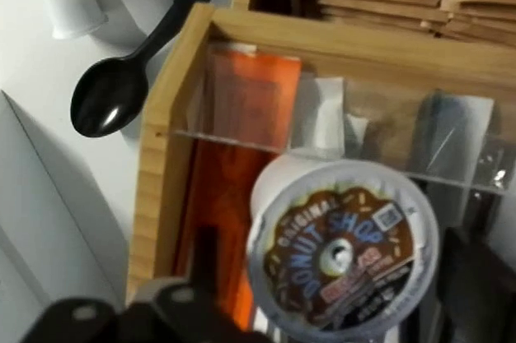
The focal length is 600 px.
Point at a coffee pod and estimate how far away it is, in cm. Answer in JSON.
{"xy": [344, 228], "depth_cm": 15.3}
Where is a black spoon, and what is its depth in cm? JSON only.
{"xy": [110, 96], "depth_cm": 57.1}
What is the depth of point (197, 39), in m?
0.18
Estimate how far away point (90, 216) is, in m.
0.77
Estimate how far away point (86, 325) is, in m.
0.11
